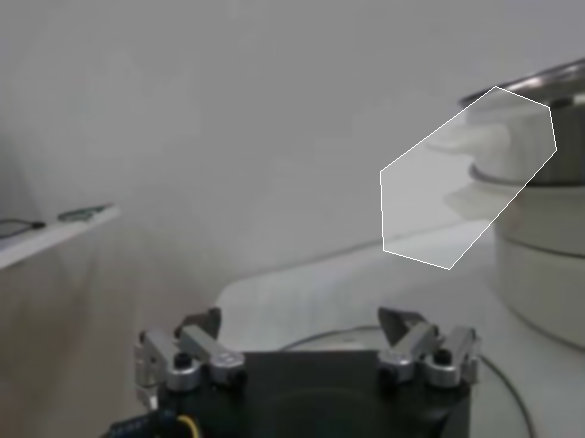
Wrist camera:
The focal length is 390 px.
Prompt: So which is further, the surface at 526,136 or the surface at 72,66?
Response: the surface at 72,66

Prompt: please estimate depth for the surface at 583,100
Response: ~0.26 m

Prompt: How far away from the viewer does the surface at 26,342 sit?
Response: ~0.85 m

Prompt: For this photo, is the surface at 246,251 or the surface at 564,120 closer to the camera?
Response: the surface at 564,120

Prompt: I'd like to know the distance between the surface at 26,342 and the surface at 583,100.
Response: ~1.05 m

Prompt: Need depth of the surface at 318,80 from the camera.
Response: ~0.66 m

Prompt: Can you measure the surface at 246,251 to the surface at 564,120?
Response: ~0.57 m

